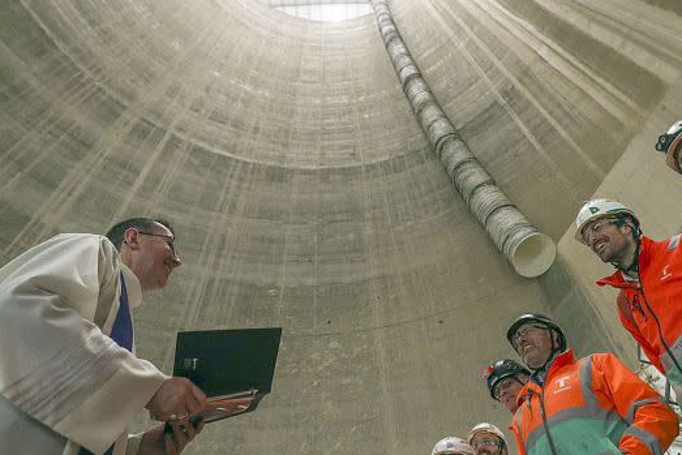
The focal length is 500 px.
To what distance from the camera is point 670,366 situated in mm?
2192

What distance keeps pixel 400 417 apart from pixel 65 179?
13.5ft

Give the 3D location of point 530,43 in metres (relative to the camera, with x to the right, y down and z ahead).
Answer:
(2.60, -2.53, 6.47)

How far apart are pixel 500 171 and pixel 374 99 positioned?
3225mm

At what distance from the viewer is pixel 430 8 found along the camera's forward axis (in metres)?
10.5

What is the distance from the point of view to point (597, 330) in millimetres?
4401

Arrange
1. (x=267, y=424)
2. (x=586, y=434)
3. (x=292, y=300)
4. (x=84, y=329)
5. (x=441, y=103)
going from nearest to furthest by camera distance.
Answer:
(x=84, y=329), (x=586, y=434), (x=267, y=424), (x=292, y=300), (x=441, y=103)

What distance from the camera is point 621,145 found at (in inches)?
179

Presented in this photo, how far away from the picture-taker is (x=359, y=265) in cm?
620

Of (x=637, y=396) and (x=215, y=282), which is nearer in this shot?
(x=637, y=396)

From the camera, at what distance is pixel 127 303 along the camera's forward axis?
199 centimetres

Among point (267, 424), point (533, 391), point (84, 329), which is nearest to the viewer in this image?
point (84, 329)

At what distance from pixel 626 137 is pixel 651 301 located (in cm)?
276

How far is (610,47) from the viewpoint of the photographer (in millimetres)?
4854

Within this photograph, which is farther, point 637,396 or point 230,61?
point 230,61

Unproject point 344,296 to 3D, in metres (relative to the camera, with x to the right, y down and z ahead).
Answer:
(0.07, 0.81, 5.94)

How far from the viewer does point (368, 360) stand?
17.7 ft

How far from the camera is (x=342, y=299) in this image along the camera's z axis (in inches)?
233

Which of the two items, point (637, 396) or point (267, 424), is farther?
point (267, 424)

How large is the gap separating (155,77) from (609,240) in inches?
244

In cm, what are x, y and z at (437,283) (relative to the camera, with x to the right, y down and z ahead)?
(116, 66, 581)

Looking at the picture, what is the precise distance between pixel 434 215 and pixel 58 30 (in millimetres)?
4835

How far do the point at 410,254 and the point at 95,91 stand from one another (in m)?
4.14
